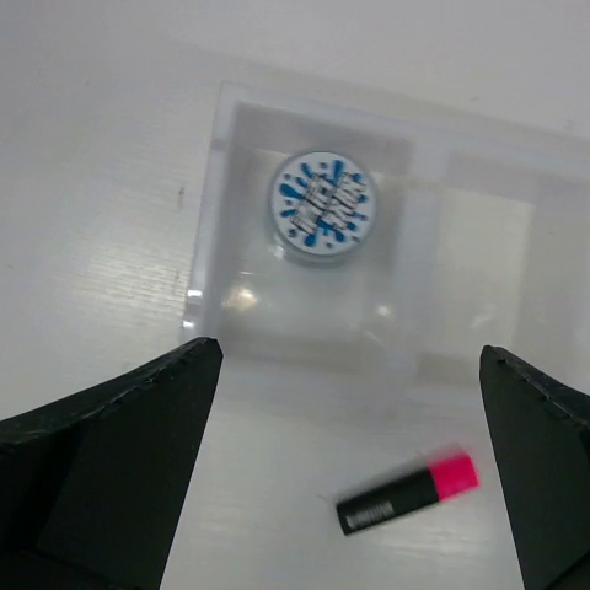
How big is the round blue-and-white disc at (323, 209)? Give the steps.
True size ≈ 6.1 cm
Edge pixels: (323, 151), (323, 261)
Apparent size = 261 − 151 = 110 px
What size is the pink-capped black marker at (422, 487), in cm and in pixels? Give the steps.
True size ≈ 10.3 cm
Edge pixels: (340, 520), (473, 467)
Apparent size = √((473 − 340)² + (520 − 467)²) = 143 px
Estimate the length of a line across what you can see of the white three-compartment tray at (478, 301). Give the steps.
True size ≈ 16.7 cm
Edge pixels: (463, 403), (503, 142)
Apparent size = √((503 − 463)² + (403 − 142)²) = 264 px
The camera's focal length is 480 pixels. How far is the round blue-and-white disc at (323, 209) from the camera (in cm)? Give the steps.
Distance from the camera = focal length × true size / apparent size = 480 × 6.1 / 110 = 26.6 cm
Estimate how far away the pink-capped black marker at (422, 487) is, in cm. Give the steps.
Distance from the camera = focal length × true size / apparent size = 480 × 10.3 / 143 = 34.6 cm
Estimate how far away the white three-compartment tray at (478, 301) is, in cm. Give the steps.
Distance from the camera = focal length × true size / apparent size = 480 × 16.7 / 264 = 30.4 cm
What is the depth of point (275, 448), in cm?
33.7
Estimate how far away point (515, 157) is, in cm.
28.8
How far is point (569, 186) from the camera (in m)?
0.306
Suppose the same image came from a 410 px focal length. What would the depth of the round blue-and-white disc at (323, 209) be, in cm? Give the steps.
Distance from the camera = focal length × true size / apparent size = 410 × 6.1 / 110 = 22.7 cm
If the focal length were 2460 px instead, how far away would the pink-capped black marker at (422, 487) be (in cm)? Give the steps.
Distance from the camera = focal length × true size / apparent size = 2460 × 10.3 / 143 = 177.2 cm
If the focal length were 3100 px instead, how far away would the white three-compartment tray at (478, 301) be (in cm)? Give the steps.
Distance from the camera = focal length × true size / apparent size = 3100 × 16.7 / 264 = 196.1 cm
